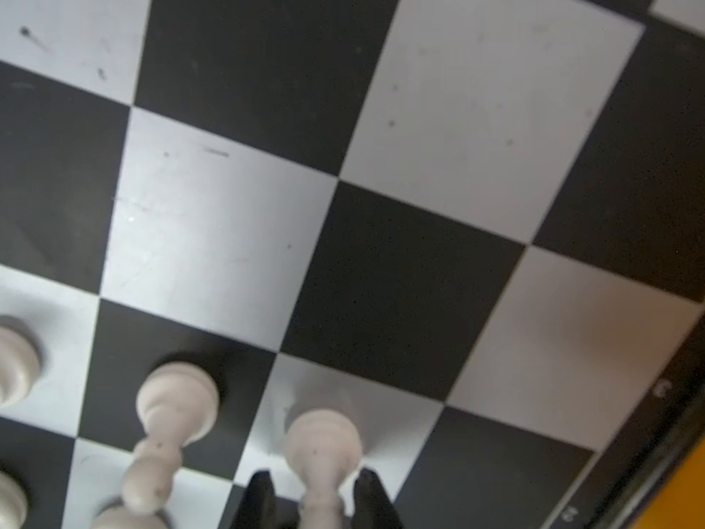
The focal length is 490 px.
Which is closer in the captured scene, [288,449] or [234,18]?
[234,18]

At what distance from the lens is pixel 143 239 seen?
8.4 cm

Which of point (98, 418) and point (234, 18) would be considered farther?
point (98, 418)

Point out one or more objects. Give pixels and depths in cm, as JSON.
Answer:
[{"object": "white pawn", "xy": [322, 437], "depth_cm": 9.7}]

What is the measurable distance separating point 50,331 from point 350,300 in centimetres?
5.9

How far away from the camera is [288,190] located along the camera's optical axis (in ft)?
0.27

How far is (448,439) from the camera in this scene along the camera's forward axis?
4.24 inches

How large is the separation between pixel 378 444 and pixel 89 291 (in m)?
0.07

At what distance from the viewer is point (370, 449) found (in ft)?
0.35

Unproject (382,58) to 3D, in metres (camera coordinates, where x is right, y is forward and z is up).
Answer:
(0.004, 0.073, 0.030)

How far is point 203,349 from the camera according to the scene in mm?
95

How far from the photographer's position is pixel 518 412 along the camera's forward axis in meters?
0.10

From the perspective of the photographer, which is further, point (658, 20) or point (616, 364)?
point (616, 364)

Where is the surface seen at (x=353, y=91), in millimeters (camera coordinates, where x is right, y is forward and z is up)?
(0, 75, 26)

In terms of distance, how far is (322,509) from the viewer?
3.42 inches

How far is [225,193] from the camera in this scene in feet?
0.27
